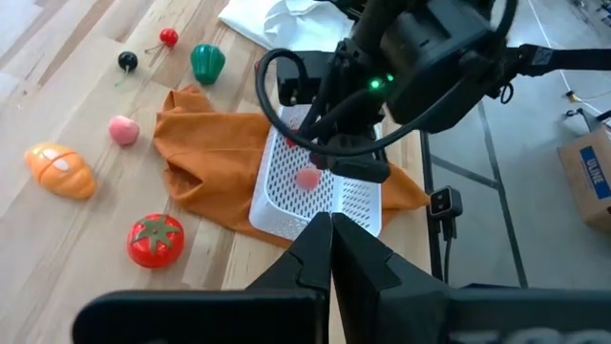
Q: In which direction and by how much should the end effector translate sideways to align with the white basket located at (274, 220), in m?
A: Left: 0.047 m
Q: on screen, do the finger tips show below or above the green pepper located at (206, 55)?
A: Below
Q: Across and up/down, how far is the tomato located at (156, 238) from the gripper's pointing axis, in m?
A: Left: 0.159 m, then down: 0.106 m
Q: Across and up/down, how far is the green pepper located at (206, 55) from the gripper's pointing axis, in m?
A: Left: 0.156 m, then up: 0.065 m
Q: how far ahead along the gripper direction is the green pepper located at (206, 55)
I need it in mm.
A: 376 mm
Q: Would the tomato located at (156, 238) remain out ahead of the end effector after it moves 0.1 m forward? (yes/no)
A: Yes
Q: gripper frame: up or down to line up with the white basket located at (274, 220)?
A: Down
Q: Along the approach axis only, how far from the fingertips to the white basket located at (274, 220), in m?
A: 0.208 m
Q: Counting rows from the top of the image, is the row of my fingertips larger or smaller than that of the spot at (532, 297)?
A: Smaller
